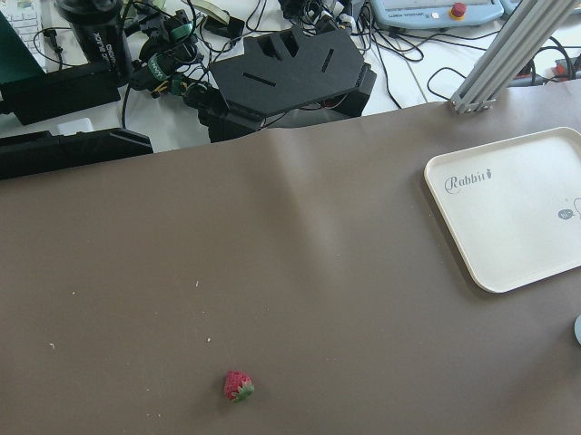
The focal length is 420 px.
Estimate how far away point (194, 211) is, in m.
0.57
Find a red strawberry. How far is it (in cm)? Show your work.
Location: (239, 387)
Edges: (224, 386), (253, 386)
Apparent size = 253 - 224 = 29 px
Physical size ≈ 3.3 cm
Distance = focal length × physical size / apparent size = 420 × 3.3 / 29 = 47.8 cm
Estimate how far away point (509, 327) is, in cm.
56.7
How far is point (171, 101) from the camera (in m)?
0.76
